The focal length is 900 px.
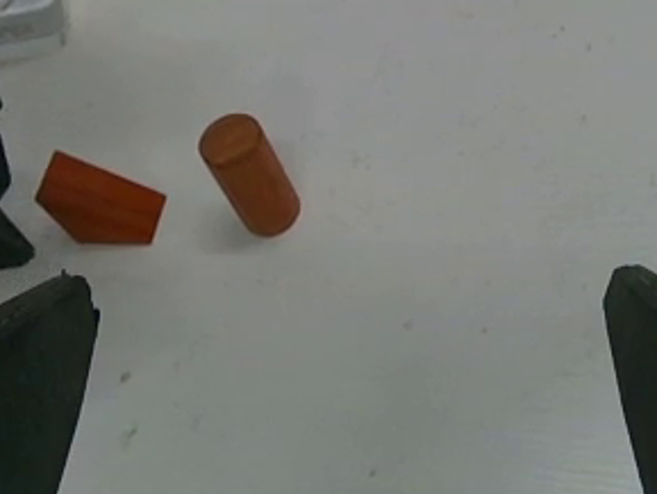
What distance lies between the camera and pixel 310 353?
0.389 meters

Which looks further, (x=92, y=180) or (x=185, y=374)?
(x=92, y=180)

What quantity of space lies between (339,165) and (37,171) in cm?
17.0

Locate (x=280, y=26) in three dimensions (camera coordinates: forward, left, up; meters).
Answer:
(0.497, 0.026, 0.123)

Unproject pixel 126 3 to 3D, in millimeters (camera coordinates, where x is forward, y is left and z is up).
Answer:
(540, 122, 147)

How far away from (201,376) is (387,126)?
0.149 metres

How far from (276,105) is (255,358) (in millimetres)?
141

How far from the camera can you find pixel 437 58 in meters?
0.454

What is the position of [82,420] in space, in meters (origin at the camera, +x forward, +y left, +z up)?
(0.403, 0.106, -0.074)

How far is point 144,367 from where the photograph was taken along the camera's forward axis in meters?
0.409

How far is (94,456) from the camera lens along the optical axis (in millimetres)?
393

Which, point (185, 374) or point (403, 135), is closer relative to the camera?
point (185, 374)

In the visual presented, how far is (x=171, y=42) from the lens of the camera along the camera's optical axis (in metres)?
0.513

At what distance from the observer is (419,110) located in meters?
0.440

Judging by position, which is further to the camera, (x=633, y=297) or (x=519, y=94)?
(x=519, y=94)

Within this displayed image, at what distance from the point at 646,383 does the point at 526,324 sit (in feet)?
0.801

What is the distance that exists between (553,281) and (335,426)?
108 millimetres

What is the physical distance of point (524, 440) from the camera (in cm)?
34.6

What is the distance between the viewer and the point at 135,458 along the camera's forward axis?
1.269 ft

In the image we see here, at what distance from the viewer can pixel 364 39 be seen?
1.553 feet

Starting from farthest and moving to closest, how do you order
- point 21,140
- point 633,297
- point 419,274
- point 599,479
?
1. point 21,140
2. point 419,274
3. point 599,479
4. point 633,297

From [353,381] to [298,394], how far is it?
0.024m

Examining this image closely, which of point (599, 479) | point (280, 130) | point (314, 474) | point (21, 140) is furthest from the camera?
point (21, 140)
